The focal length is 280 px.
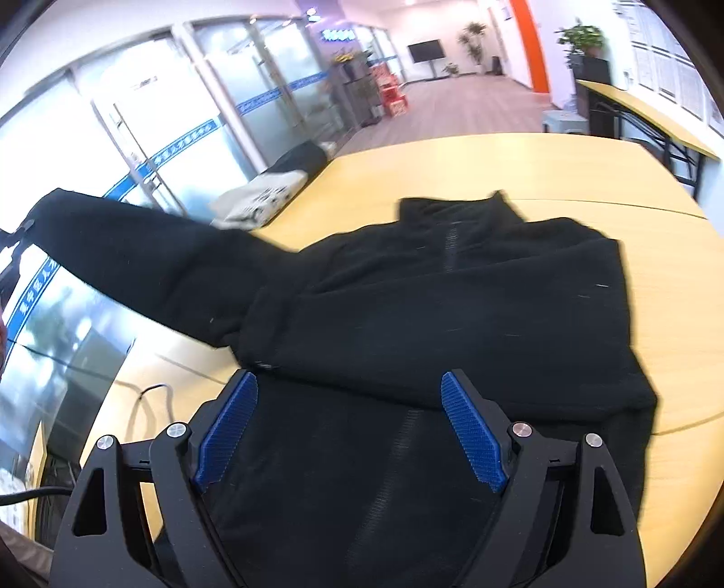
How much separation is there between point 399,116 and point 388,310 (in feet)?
13.631

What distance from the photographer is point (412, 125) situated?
2.948 metres

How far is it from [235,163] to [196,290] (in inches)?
78.41

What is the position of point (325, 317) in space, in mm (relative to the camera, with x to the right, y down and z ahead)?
(-35, 24, 364)

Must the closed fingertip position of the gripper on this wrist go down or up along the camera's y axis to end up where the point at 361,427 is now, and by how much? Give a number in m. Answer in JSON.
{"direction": "down", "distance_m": 0.090}

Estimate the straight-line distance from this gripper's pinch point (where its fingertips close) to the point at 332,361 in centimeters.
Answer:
19.0

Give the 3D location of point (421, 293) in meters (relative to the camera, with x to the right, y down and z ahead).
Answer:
(0.085, -0.007, 0.332)

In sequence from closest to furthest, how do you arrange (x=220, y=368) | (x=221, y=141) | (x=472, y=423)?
(x=472, y=423) < (x=220, y=368) < (x=221, y=141)

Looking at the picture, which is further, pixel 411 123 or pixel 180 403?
pixel 411 123

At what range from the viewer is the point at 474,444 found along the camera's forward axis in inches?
3.01

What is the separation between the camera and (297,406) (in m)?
0.291

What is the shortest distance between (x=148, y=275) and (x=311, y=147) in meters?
0.685

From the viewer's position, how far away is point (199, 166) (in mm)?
1596

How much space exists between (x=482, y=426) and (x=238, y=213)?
771mm

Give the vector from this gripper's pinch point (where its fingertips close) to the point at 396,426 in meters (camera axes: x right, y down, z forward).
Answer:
(0.041, 0.084, 0.110)

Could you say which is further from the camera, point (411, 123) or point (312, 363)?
point (411, 123)

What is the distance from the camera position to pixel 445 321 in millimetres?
293

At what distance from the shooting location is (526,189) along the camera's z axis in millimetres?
411

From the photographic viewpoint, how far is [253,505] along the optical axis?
0.727 feet

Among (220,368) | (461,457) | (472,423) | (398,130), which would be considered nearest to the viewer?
(472,423)

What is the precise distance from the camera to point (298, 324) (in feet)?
1.223

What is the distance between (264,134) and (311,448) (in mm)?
2575

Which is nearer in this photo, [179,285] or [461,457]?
[461,457]

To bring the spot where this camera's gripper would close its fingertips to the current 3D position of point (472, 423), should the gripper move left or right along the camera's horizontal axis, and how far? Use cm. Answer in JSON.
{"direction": "right", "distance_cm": 4.0}

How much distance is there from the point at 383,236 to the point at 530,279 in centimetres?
23.5

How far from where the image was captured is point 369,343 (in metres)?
0.313

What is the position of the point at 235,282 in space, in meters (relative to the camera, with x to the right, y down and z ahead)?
(-0.176, -0.025, 0.391)
